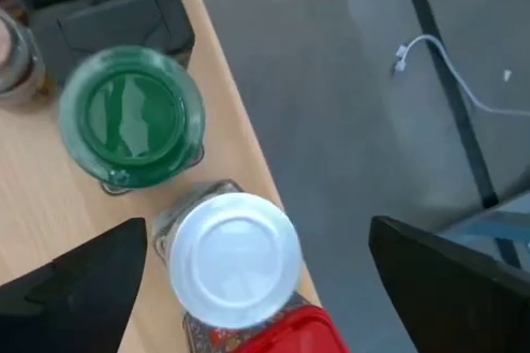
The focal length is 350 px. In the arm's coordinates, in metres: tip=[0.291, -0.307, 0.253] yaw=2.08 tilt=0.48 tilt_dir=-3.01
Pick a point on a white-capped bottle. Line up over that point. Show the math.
White-capped bottle: at (234, 253)
Going straight down, the gripper lands at: (257, 234)
Offset right in the image ≈ -0.007 m
Offset up in the image ≈ -0.006 m
Image right, in the arm's axes = (cos(yaw), sin(yaw)) = (cos(2.08), sin(2.08)) = (-0.487, 0.873)
Image up, in the arm's axes = (-sin(yaw), cos(yaw)) = (-0.873, -0.487)
Move = offset right · image right + offset up · image up = -0.007 · (-0.487, 0.873) + (-0.006) · (-0.873, -0.487) = (0.009, -0.003) m
Target = tip + move = (0.291, -0.307) + (0.009, -0.003) = (0.300, -0.310) m
Length of the move = √(0.009² + (-0.003)²) = 0.009 m
Lined up before moving (within 0.02 m)? 0.009 < 0.02, so yes
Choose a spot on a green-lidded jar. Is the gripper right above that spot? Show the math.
Green-lidded jar: at (131, 117)
Going straight down, the gripper lands at: (257, 234)
Offset right in the image ≈ -0.041 m
Offset up in the image ≈ 0.035 m
Image right, in the arm's axes = (cos(yaw), sin(yaw)) = (cos(2.08), sin(2.08)) = (-0.487, 0.873)
Image up, in the arm's axes = (-sin(yaw), cos(yaw)) = (-0.873, -0.487)
Move = offset right · image right + offset up · image up = -0.041 · (-0.487, 0.873) + 0.035 · (-0.873, -0.487) = (-0.011, -0.053) m
Target = tip + move = (0.291, -0.307) + (-0.011, -0.053) = (0.280, -0.360) m
Length of the move = √((-0.011)² + (-0.053)²) = 0.054 m
Lined up (within 0.02 m)? 0.054 ≥ 0.02, so no
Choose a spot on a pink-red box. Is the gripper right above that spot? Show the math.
Pink-red box: at (288, 346)
Going straight down, the gripper lands at: (257, 234)
Offset right in the image ≈ 0.022 m
Offset up in the image ≈ -0.049 m
Image right, in the arm's axes = (cos(yaw), sin(yaw)) = (cos(2.08), sin(2.08)) = (-0.487, 0.873)
Image up, in the arm's axes = (-sin(yaw), cos(yaw)) = (-0.873, -0.487)
Move = offset right · image right + offset up · image up = 0.022 · (-0.487, 0.873) + (-0.049) · (-0.873, -0.487) = (0.032, 0.043) m
Target = tip + move = (0.291, -0.307) + (0.032, 0.043) = (0.323, -0.264) m
Length of the move = √(0.032² + 0.043²) = 0.054 m
Lined up (within 0.02 m)? 0.054 ≥ 0.02, so no
